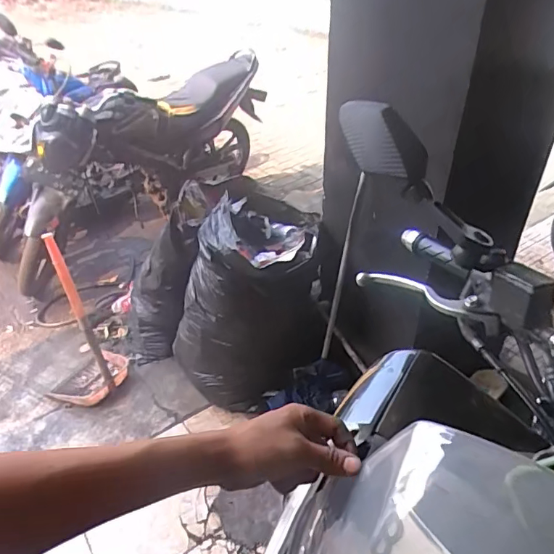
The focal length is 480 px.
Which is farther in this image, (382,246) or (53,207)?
(53,207)

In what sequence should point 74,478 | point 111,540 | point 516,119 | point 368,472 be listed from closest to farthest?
1. point 74,478
2. point 368,472
3. point 516,119
4. point 111,540

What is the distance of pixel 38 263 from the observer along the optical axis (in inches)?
96.77

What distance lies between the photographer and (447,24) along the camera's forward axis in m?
0.985

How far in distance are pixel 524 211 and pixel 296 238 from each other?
695mm

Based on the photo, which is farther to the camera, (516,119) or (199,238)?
(199,238)

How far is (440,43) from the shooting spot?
1.008m

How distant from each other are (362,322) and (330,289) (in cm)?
15.4

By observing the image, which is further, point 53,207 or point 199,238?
point 53,207

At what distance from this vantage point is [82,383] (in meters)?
1.893

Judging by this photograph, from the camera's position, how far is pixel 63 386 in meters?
1.907

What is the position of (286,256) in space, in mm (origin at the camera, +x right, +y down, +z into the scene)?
(28, -64, 1495)

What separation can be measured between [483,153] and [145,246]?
210.7 centimetres

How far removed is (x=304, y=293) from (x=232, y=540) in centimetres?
73.5

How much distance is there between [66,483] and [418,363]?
394 mm

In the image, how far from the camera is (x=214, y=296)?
153.0 cm

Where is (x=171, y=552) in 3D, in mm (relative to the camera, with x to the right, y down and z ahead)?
(-293, 764, 1345)

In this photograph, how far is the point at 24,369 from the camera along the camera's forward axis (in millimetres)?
2086

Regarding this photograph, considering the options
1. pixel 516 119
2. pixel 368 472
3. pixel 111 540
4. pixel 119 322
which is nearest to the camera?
pixel 368 472

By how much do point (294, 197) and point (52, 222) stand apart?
119.2cm

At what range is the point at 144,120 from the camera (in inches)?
92.16

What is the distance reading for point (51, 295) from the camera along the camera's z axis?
8.458 feet

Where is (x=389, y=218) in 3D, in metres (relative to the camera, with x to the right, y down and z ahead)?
(0.299, -0.155, 1.284)
